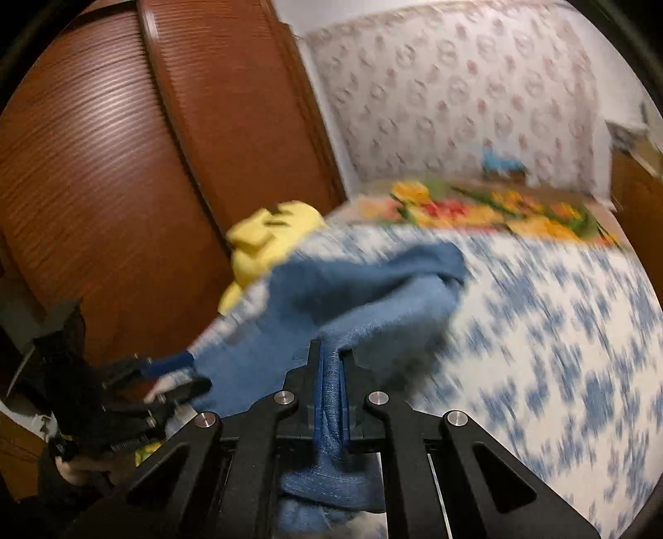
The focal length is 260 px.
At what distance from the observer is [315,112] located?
115.6cm

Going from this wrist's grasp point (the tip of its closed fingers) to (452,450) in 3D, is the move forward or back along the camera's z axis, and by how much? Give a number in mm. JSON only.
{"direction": "back", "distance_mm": 72}

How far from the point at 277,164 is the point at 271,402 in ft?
3.697

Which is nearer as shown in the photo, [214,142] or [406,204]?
[214,142]

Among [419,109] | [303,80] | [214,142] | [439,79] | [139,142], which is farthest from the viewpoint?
[419,109]

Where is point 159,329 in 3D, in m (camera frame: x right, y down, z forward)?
(-0.568, 0.149, 0.706)

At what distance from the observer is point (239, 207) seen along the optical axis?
0.895 meters

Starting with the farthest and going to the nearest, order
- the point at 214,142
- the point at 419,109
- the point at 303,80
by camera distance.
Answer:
the point at 419,109, the point at 303,80, the point at 214,142

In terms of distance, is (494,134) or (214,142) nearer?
(214,142)

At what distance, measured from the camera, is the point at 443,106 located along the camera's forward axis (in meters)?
1.442

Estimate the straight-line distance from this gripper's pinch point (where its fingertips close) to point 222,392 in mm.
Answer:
189

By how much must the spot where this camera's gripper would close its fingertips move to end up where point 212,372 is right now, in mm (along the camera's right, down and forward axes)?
(-149, 73, 156)

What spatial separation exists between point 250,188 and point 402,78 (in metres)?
1.568

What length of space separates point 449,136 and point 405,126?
36.3 cm

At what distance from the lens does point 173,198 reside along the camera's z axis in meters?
0.703

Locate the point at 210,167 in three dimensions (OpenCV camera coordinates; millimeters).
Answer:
(-423, -416, 765)

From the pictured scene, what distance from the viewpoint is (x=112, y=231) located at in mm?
544

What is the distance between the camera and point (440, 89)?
53.52 inches

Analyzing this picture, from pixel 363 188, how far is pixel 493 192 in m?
1.350

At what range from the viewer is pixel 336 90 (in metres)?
1.729

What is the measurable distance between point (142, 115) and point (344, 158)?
1923 millimetres

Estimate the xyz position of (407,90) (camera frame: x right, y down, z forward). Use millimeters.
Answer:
(596, -1503, 1485)

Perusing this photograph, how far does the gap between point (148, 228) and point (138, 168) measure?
0.203m

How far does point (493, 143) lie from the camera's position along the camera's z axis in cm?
142.0

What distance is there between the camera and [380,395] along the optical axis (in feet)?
0.265

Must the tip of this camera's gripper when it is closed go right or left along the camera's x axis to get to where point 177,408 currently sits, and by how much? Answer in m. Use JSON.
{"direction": "left", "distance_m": 0.166}

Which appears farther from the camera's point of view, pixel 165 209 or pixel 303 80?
pixel 303 80
